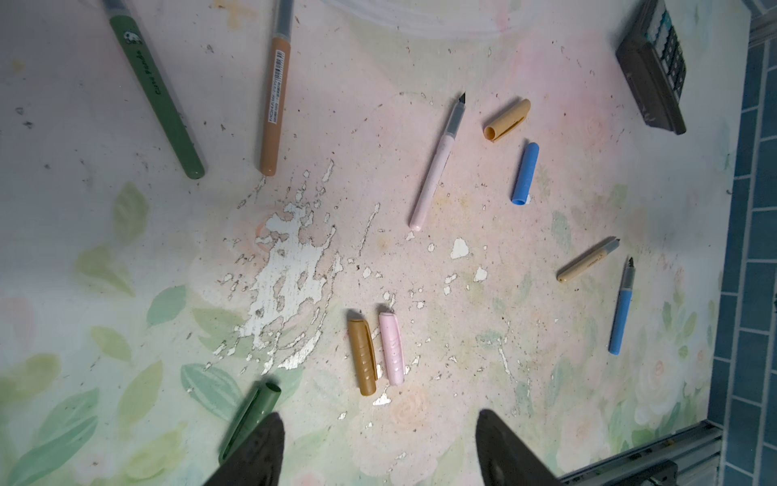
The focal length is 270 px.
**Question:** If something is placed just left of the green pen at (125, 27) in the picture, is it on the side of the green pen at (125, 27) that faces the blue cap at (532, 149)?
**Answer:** No

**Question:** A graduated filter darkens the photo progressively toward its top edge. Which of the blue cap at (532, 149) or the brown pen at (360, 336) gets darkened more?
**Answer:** The blue cap

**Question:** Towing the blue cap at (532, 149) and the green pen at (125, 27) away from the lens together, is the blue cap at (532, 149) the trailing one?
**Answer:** No

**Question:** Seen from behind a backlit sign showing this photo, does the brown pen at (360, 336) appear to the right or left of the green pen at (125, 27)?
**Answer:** Left

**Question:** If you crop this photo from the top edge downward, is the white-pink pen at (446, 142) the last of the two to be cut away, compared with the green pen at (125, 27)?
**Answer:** Yes

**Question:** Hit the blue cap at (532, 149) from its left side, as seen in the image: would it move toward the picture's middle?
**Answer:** No

